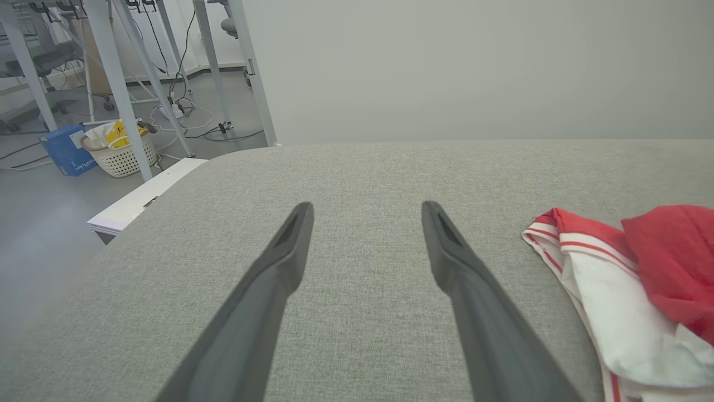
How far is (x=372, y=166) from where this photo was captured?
36.9cm

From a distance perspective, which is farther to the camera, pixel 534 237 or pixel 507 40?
pixel 507 40

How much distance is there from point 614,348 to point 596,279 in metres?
0.044

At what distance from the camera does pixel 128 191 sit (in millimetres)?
1149

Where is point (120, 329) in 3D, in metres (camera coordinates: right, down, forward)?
(-0.190, 0.111, 0.208)

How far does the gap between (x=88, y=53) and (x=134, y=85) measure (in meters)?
0.646

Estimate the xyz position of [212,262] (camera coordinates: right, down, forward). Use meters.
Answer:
(-0.138, 0.068, 0.255)

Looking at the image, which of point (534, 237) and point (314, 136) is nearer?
point (534, 237)

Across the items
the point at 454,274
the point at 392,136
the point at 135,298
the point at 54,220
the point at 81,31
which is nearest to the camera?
the point at 454,274

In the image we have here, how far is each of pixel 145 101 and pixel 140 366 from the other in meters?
2.669

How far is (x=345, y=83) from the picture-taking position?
0.626 meters

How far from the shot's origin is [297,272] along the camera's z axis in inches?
3.22

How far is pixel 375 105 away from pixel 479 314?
0.627m

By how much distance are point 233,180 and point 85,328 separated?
0.221 metres

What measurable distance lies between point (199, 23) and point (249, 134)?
0.560 metres

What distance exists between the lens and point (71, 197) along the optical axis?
3.851 feet

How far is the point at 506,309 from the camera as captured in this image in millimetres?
63

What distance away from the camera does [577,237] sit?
0.200 meters

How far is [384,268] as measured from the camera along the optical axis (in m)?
0.229

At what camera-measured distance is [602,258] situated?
188 millimetres

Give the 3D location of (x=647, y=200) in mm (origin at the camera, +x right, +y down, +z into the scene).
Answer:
(299, 11, 266)

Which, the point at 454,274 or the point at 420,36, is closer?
the point at 454,274

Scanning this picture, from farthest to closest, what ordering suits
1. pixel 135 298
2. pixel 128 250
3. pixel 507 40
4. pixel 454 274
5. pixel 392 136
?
pixel 392 136, pixel 507 40, pixel 128 250, pixel 135 298, pixel 454 274
